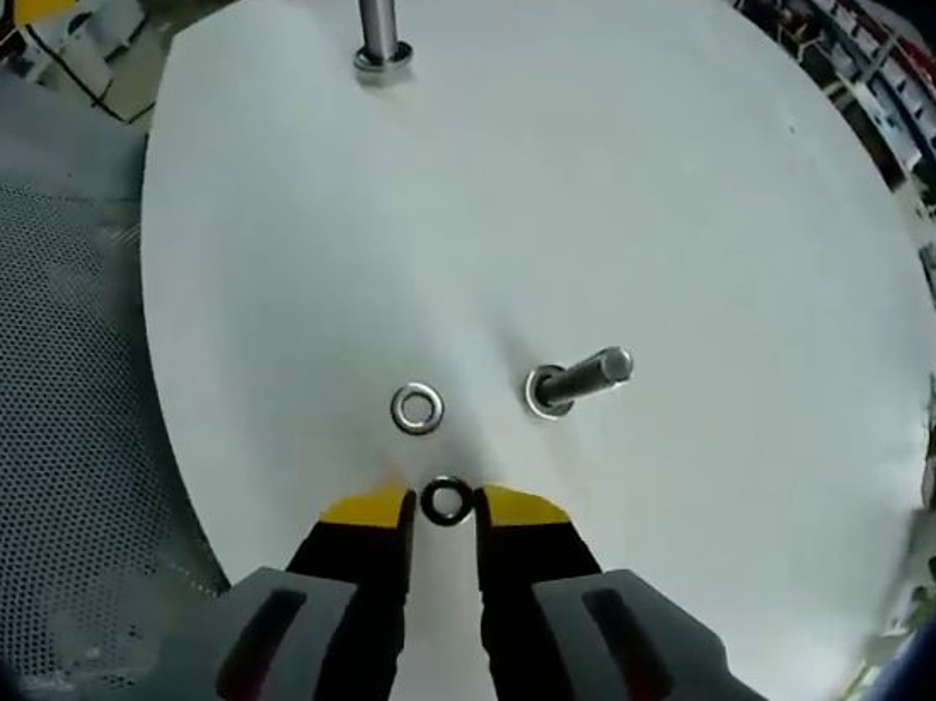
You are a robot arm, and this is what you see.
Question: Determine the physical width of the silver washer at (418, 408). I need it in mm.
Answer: Somewhere near 20 millimeters.

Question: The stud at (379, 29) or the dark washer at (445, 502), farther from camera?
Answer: The stud, by depth.

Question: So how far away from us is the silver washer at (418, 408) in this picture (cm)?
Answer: Roughly 13.2 centimeters from the viewpoint.

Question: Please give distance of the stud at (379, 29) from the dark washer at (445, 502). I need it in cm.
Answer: Close to 23.5 centimeters.

